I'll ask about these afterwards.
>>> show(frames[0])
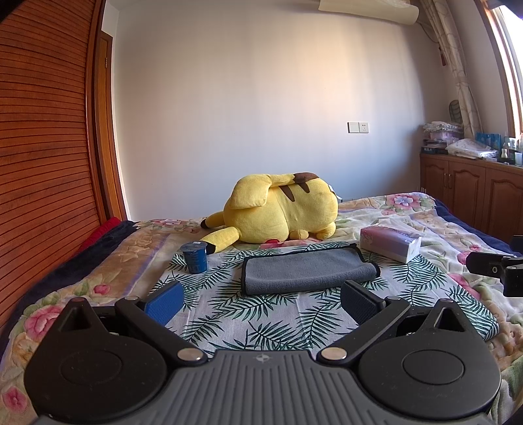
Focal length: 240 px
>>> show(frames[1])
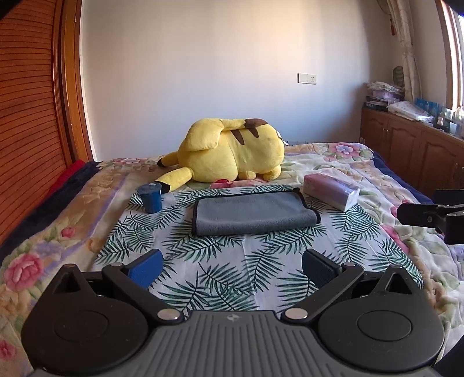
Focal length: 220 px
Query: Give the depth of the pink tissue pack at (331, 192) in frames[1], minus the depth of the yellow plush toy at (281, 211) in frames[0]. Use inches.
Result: -8.7 in
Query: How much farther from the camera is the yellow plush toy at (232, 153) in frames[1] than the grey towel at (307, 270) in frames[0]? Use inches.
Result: 7.5 in
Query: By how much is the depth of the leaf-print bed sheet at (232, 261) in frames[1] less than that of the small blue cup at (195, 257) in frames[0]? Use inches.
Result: 6.5 in
